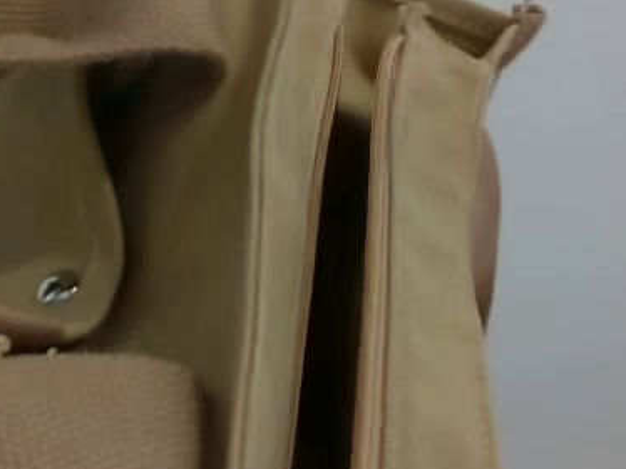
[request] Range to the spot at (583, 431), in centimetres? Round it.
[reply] 52
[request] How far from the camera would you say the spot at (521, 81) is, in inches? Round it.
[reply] 23
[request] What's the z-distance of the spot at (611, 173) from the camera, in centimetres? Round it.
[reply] 55
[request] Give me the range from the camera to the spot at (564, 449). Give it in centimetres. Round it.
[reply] 52
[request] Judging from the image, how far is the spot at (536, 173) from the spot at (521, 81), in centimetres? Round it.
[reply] 6
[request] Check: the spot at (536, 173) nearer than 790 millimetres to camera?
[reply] Yes.
